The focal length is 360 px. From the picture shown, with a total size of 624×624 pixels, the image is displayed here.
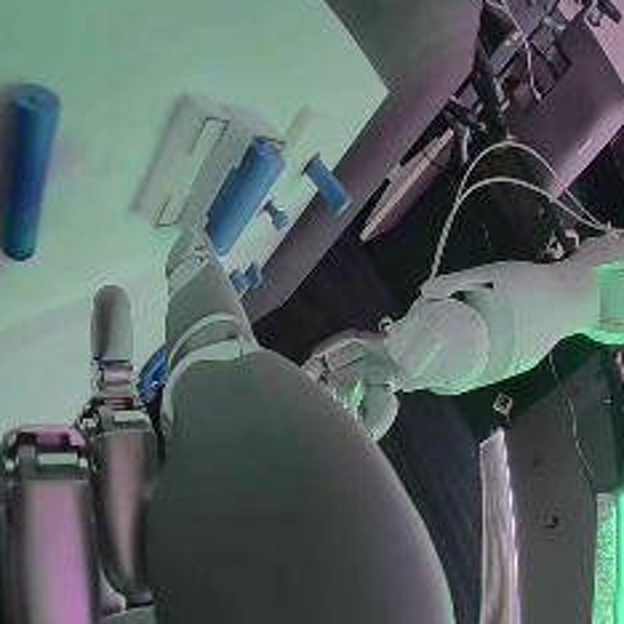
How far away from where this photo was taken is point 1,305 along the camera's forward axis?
4.55 inches

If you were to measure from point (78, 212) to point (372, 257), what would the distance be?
2.59m

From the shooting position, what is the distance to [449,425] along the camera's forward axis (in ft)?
8.32

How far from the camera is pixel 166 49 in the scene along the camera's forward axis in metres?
0.12

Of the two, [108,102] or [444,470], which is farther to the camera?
[444,470]

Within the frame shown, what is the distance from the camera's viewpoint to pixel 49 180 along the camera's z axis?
105mm

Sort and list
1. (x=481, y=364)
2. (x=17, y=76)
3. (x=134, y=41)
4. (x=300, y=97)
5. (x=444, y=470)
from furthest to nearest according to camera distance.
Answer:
(x=444, y=470)
(x=481, y=364)
(x=300, y=97)
(x=134, y=41)
(x=17, y=76)

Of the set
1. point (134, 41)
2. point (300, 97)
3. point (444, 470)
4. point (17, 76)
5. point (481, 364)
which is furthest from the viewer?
point (444, 470)

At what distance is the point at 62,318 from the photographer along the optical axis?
166 mm

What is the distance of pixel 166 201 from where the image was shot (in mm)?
161

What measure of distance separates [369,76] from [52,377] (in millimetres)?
315

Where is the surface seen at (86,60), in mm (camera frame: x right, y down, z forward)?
(-64, -68, 90)

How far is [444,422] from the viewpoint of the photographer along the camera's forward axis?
2461 mm

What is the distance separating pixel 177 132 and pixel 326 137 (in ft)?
0.58

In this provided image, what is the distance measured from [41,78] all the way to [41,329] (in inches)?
4.69

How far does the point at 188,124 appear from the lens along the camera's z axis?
0.481ft

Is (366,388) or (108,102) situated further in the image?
(366,388)

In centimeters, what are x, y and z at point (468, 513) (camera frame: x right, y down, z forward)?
(111.0, 99.4, 223.0)

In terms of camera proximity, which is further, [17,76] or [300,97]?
[300,97]

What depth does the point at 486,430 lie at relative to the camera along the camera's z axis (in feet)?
10.43

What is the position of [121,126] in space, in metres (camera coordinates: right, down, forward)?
(-0.069, -0.061, 0.122)

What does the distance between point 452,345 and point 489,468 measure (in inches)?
117.59
